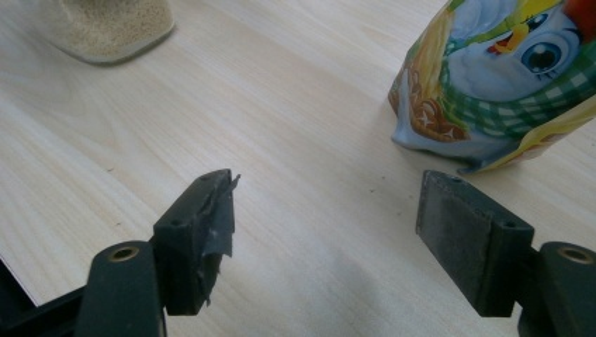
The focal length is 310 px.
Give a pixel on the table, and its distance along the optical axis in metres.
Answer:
(281, 127), 0.173 metres

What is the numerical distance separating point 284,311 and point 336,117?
0.11 metres

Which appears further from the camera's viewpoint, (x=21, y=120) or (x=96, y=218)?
(x=21, y=120)

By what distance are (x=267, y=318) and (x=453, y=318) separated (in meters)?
0.08

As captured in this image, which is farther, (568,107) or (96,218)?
(96,218)

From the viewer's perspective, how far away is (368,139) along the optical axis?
17.4cm

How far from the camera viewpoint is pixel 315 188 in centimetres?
15.3

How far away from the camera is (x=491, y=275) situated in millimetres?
68

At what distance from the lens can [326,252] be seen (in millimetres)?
136

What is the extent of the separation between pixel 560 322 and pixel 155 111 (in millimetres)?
183

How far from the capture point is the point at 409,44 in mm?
230

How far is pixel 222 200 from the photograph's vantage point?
8.6 cm

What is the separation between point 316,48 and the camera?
0.22 metres

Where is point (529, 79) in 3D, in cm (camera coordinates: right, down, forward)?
(7.8, -3.0, 10.2)

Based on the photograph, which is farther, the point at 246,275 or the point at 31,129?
the point at 31,129

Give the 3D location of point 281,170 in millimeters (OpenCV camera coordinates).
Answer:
(-8, 1, 157)

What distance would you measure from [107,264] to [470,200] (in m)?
0.08

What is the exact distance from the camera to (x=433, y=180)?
92 mm
